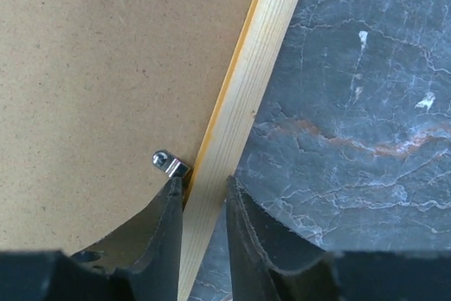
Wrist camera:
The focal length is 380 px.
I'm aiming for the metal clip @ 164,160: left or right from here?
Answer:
Left
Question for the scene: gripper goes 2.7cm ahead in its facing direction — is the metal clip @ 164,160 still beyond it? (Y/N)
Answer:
N
